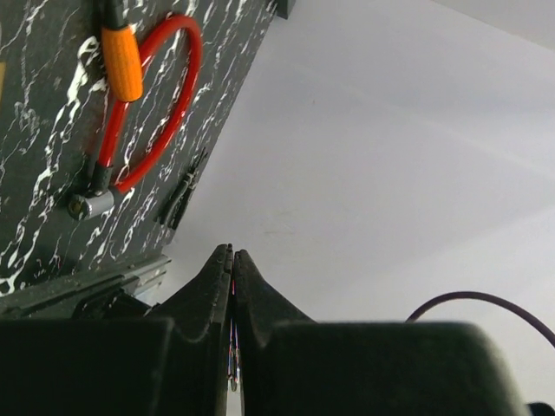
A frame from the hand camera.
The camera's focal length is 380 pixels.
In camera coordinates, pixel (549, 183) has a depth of 824 mm.
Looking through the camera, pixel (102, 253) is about 448 mm away.
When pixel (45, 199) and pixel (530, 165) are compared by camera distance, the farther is pixel (530, 165).
